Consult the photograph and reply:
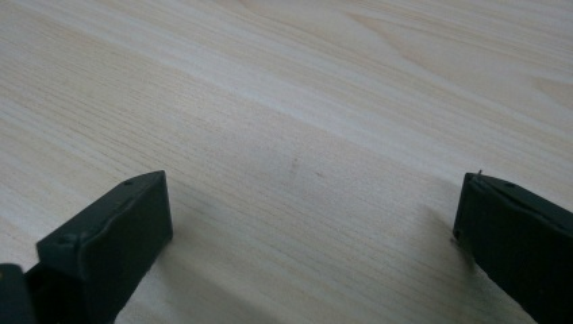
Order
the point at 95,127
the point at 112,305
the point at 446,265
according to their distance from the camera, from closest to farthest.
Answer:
the point at 112,305
the point at 446,265
the point at 95,127

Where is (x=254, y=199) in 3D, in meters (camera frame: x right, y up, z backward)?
(-0.012, -0.014, -0.111)

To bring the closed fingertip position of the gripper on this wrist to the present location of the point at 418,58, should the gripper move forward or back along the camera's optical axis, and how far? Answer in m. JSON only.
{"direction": "forward", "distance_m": 0.024}

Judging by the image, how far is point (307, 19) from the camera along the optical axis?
0.486 feet

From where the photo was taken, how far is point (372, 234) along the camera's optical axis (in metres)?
0.106

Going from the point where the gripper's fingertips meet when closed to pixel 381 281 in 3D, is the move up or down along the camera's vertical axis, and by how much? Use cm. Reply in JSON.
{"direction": "down", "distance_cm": 3.2}

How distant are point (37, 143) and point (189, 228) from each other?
7.7 centimetres

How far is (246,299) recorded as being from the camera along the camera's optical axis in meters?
0.097

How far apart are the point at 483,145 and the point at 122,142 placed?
150 millimetres

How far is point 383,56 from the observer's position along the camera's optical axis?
138mm

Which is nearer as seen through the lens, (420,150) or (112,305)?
(112,305)

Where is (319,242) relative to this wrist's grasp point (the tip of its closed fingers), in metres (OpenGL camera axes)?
(0.003, -0.020, 0.008)

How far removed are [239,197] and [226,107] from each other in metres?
0.043

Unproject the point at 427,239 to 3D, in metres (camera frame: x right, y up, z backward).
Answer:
(0.051, -0.028, -0.105)

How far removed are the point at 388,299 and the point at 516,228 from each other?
4.5cm

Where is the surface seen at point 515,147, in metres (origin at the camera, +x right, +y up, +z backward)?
(0.096, 0.006, -0.121)

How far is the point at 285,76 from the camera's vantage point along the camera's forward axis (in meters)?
0.134

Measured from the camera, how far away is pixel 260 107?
12.9 cm

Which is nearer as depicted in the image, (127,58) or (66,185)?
(66,185)

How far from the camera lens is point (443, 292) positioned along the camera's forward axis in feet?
0.319

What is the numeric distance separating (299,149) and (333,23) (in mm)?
72

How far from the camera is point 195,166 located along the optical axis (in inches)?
4.61

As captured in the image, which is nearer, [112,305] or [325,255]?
[112,305]

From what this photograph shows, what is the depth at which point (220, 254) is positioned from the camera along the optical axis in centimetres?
10.3

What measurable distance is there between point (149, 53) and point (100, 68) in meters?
0.023

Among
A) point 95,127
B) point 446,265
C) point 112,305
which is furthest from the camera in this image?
point 95,127

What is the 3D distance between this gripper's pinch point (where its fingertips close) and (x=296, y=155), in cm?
1.4
